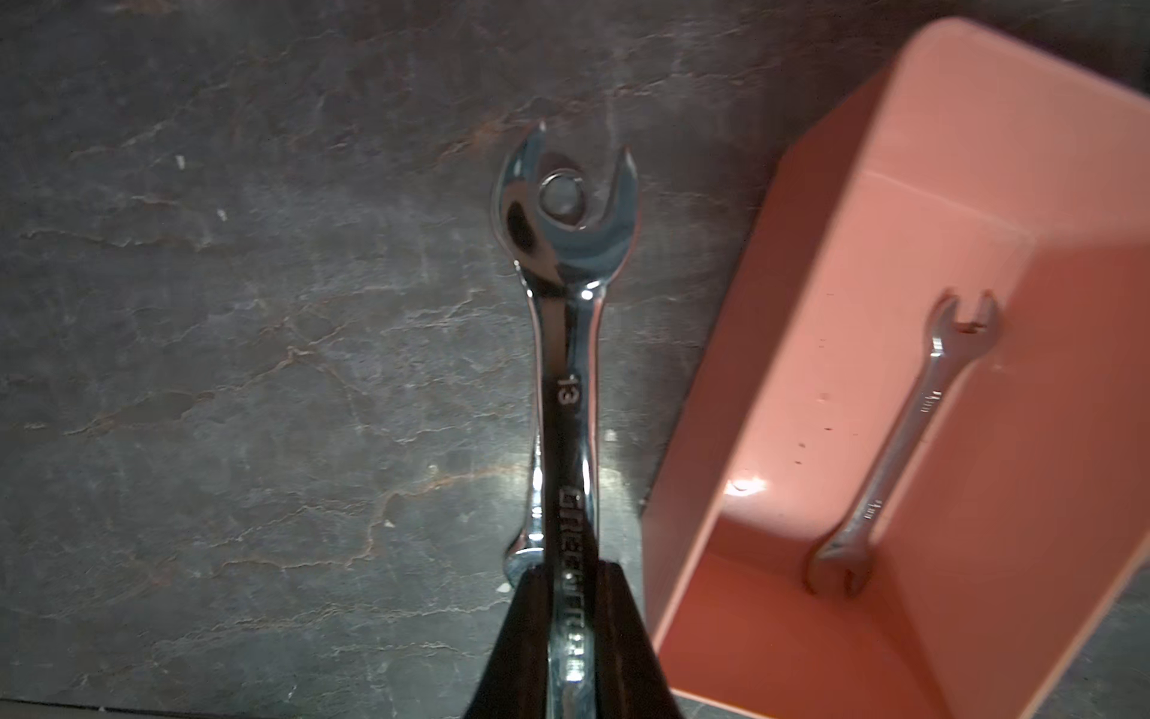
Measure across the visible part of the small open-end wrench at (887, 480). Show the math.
Actual size ~ 15.9 cm
Edges: (832, 593), (966, 323)
Size in the image = sqrt((966 - 832)**2 + (593 - 323)**2) = 301 px
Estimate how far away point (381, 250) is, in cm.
21.1
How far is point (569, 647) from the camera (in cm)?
8.0
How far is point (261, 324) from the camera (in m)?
0.221
